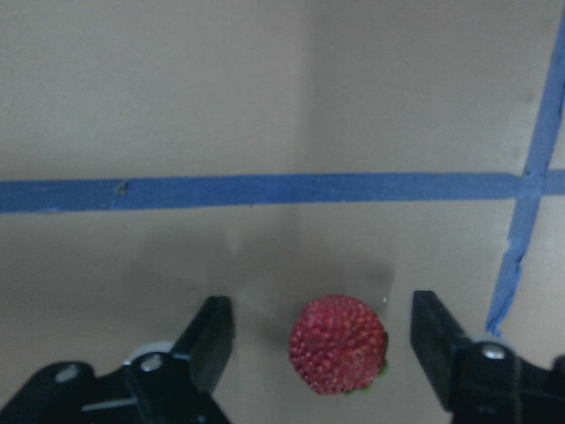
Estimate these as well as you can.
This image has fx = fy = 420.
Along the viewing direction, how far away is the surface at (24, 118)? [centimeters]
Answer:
11 centimeters
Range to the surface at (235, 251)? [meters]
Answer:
0.14 meters
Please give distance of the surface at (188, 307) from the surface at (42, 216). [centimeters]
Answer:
5 centimeters
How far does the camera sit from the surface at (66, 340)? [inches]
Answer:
5 inches
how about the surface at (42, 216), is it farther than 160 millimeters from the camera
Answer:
no
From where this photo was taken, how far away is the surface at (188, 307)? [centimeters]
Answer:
14 centimeters
